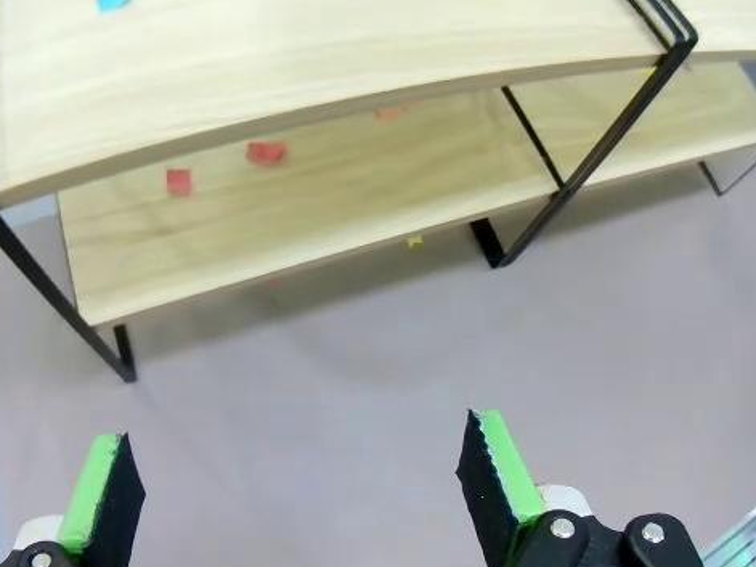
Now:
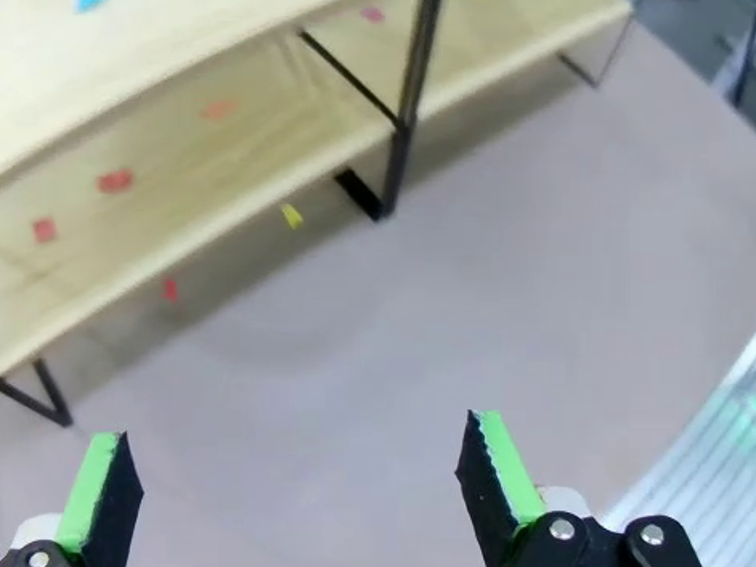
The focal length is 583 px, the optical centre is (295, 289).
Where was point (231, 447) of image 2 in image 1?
[290, 451]
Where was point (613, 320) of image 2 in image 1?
[676, 433]
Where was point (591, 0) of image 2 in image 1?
[750, 117]
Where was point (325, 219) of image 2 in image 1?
[444, 251]
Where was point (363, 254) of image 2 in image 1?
[471, 296]
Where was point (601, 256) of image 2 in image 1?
[683, 367]
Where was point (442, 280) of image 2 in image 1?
[537, 345]
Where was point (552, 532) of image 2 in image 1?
on the gripper
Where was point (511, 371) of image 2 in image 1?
[574, 455]
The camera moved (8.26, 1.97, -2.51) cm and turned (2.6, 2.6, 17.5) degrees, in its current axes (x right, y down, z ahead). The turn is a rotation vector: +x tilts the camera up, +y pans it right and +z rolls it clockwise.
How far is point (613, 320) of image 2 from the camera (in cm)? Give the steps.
Same point in image 1: (676, 433)
Lens distortion: too large to triangulate
Depth: about 59.0 cm
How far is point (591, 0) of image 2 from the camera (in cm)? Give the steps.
Same point in image 1: (750, 117)
Lens distortion: too large to triangulate
Depth: about 58.8 cm
